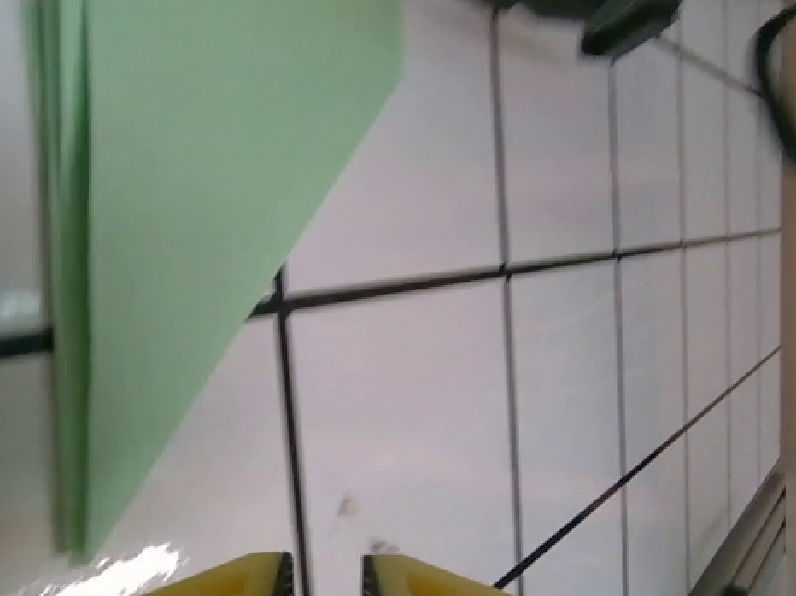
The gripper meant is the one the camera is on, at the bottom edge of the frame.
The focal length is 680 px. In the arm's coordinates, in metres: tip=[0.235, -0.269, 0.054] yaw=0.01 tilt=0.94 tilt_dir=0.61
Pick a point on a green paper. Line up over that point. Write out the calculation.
Green paper: pixel (246, 40)
Spot straight below the gripper: (151, 529)
Gap right in the picture ≈ 0.019 m
Gap up in the picture ≈ 0.095 m
Picture right, in the arm's axes = (cos(yaw), sin(yaw)) = (cos(0.01), sin(0.01)) = (1.000, 0.010)
Picture up, in the arm's axes = (-sin(yaw), cos(yaw)) = (-0.010, 1.000)
Move = gap right * picture right + gap up * picture up = 0.019 * (1.000, 0.010) + 0.095 * (-0.010, 1.000) = (0.018, 0.095) m
Goal = tip + move = (0.235, -0.269) + (0.018, 0.095) = (0.253, -0.174) m
Distance to move = sqrt(0.018^2 + 0.095^2) = 0.097 m
Lined up before the move (within 0.02 m)? 0.097 >= 0.02, so no
